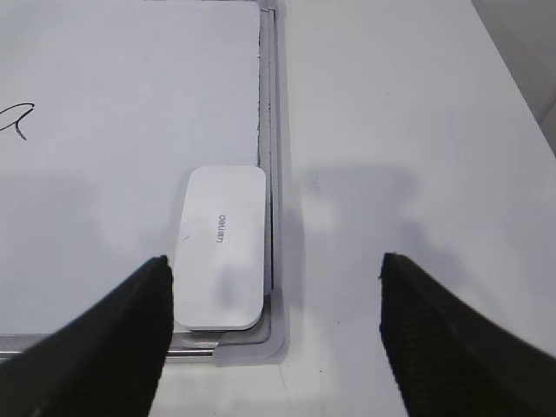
object width the white eraser (centimeters): 6.0
